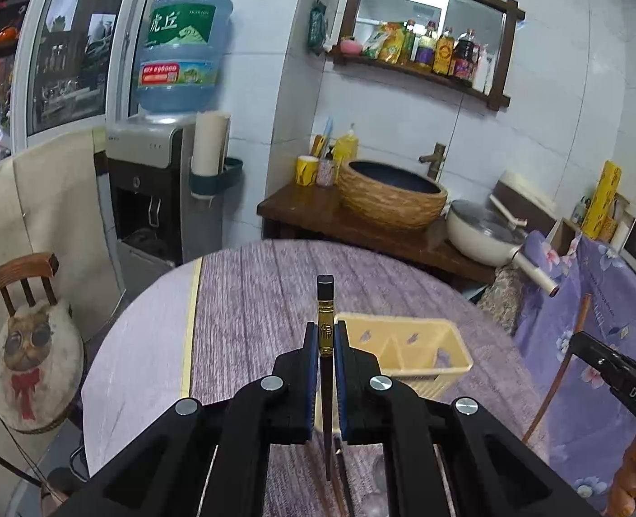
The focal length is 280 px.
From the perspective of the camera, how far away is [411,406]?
62mm

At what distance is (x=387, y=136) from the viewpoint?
1.066 metres

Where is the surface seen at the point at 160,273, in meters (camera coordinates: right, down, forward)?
(-0.521, 0.048, 0.806)

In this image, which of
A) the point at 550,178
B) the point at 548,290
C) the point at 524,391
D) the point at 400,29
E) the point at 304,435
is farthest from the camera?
the point at 550,178

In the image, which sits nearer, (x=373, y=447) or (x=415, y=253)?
(x=373, y=447)

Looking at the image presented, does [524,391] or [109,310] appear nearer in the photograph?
[524,391]

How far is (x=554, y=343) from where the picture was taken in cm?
68.7

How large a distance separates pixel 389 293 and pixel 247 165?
0.624 meters

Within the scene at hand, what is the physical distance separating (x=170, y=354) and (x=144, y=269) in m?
0.616

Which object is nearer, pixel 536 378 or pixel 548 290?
pixel 548 290

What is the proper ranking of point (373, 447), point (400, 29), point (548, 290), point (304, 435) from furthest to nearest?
1. point (400, 29)
2. point (548, 290)
3. point (373, 447)
4. point (304, 435)

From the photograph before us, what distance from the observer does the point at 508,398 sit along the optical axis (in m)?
0.365

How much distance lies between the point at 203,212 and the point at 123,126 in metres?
0.397

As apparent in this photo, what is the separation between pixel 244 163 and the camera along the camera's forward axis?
34.28 inches

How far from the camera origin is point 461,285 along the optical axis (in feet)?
2.700

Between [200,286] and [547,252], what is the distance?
0.989 meters

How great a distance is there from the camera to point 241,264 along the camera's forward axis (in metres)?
0.569

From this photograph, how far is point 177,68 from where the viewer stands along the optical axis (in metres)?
0.540

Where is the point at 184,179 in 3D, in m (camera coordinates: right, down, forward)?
(-0.372, -0.219, 0.687)

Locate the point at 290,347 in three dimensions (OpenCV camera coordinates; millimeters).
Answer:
(-43, 138, 414)

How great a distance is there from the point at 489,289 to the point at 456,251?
167 millimetres

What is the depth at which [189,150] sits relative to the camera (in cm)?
65.2

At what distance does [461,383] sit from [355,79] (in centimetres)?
113.2
